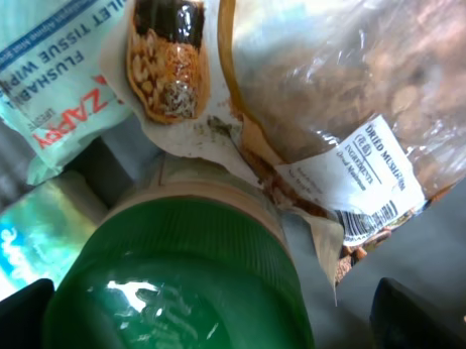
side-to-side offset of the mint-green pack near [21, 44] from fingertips left by 58 millimetres
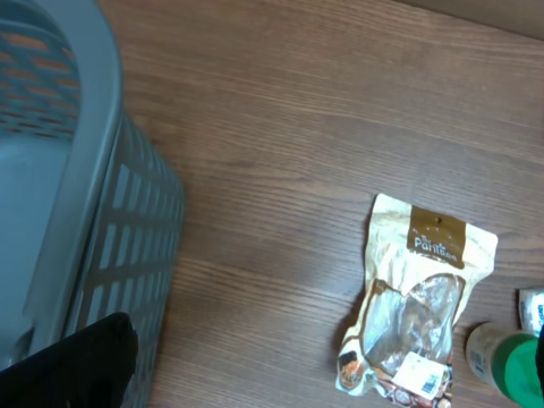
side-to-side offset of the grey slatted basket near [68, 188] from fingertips left by 104 millimetres
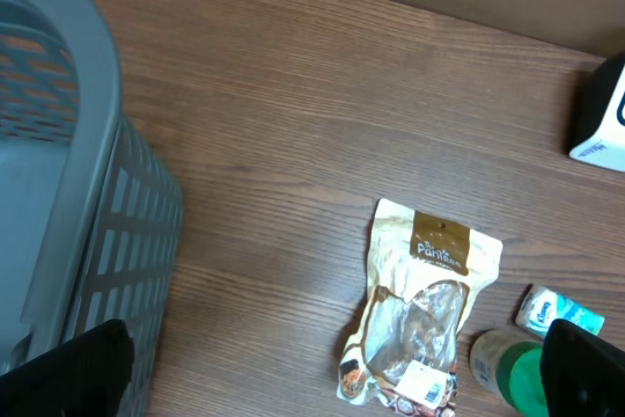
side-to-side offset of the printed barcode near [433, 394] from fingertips right by 120 millimetres
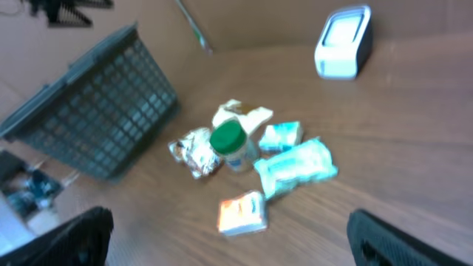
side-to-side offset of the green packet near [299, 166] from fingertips right by 101 millimetres
